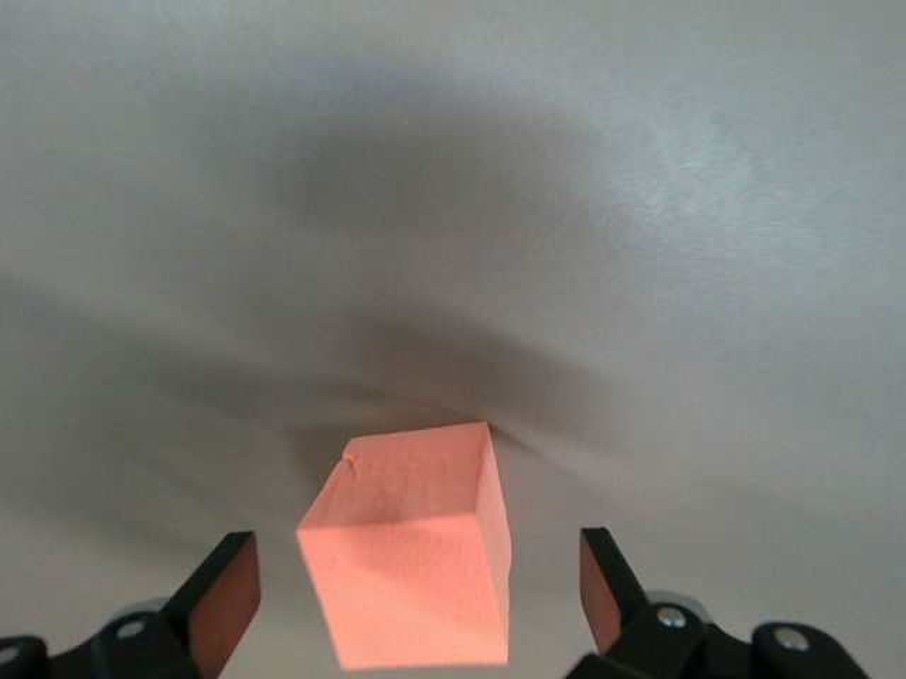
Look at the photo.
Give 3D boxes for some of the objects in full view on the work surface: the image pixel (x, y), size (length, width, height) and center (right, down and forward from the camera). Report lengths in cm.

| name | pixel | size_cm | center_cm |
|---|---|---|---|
| pink foam block | [405, 546] | [6.2, 5.7, 6.9] | [-1.1, 7.2, 20.7] |

